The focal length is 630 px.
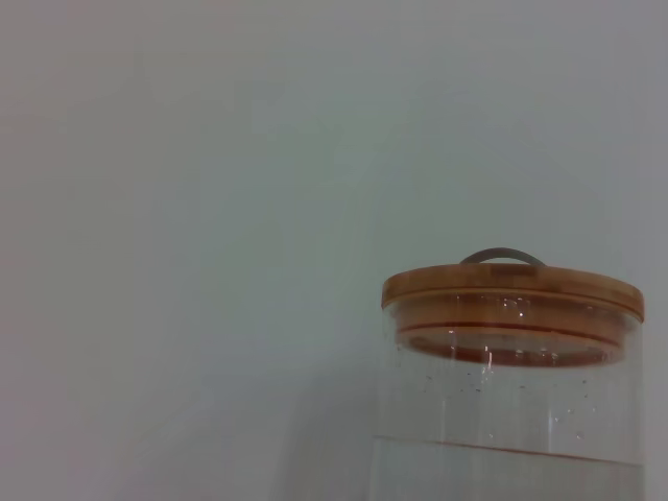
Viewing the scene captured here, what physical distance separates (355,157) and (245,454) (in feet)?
0.79

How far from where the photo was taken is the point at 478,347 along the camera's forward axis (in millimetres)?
336

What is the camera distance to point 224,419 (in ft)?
1.48

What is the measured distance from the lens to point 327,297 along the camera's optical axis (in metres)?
0.48

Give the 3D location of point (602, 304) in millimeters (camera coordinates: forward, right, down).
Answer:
(318, 137, 25)

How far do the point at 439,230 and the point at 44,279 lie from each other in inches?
11.76

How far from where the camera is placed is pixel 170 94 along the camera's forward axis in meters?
0.52

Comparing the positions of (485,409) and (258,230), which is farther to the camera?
(258,230)

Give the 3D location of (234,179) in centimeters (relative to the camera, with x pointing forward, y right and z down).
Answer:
(49.9, -7.3, -5.9)

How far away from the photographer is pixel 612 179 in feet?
1.68

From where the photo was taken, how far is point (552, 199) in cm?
50.6

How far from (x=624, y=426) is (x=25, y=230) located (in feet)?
1.44

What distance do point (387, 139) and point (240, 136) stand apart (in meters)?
0.12

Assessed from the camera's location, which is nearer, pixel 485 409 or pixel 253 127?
pixel 485 409

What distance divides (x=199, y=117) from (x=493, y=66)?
0.25m

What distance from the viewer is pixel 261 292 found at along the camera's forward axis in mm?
475

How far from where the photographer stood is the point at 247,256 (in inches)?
18.99

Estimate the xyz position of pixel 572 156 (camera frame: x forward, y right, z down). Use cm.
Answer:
(51.7, 19.8, -7.9)

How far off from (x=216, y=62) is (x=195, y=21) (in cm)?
4.3

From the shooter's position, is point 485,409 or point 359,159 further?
point 359,159

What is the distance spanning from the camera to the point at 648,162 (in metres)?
0.52
